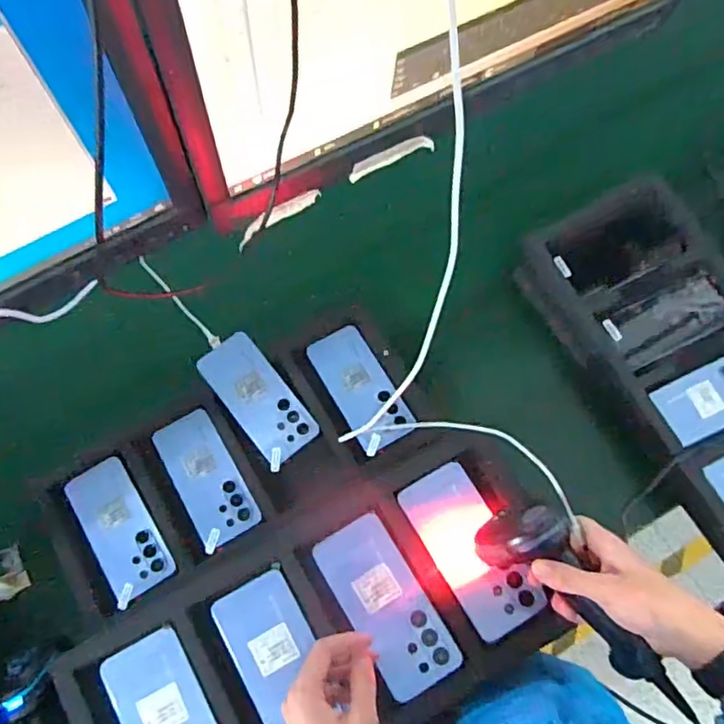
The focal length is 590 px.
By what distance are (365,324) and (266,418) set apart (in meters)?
0.19

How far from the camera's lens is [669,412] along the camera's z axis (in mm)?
754

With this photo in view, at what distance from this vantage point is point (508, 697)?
52.5 cm

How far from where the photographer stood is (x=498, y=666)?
0.55 m

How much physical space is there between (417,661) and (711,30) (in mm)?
1844

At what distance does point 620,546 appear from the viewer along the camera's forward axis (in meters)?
0.49

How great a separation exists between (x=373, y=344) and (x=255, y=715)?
18.71 inches

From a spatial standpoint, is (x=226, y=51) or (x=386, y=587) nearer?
(x=226, y=51)

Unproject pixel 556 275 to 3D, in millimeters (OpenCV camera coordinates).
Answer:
(263, -114, 827)

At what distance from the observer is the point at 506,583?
57.8cm

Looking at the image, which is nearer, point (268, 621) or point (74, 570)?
point (268, 621)

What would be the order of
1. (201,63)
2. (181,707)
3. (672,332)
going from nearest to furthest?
(201,63)
(181,707)
(672,332)

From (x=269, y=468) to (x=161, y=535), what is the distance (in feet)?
0.51

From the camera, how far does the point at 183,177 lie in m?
0.34

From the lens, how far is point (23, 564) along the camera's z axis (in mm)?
704

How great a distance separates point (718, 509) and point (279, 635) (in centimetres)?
52.9

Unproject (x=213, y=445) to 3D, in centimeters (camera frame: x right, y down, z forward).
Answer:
(-19.3, 11.0, 74.8)

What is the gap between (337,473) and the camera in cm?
73.4

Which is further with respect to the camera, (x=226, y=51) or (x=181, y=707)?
(x=181, y=707)

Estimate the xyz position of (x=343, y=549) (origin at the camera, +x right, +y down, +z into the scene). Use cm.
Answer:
(-2.0, 19.2, 58.4)

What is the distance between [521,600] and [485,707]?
10.5 centimetres

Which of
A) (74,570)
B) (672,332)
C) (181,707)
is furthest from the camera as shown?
(672,332)

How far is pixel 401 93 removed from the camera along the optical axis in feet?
1.22
